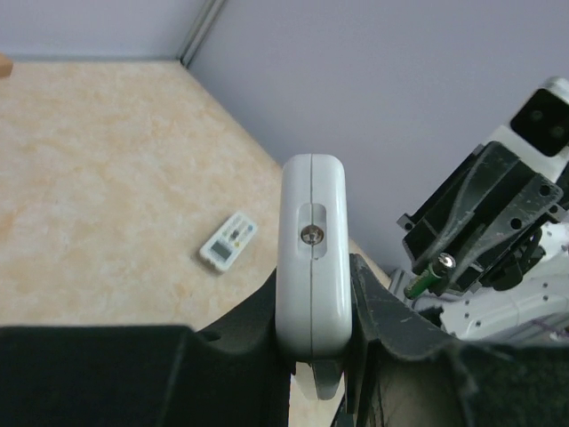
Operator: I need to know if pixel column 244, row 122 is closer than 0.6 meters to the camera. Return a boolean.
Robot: False
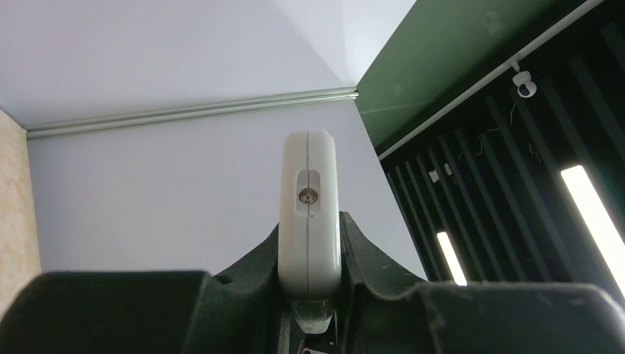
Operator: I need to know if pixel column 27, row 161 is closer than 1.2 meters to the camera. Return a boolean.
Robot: True
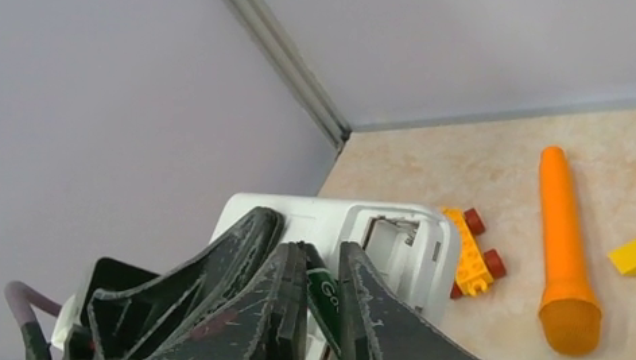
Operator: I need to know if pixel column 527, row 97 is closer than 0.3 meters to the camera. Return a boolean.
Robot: False
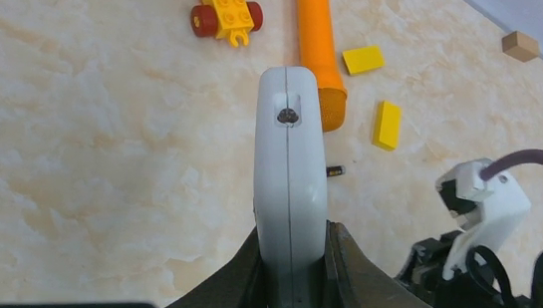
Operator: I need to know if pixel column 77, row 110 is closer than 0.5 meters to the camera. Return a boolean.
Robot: True
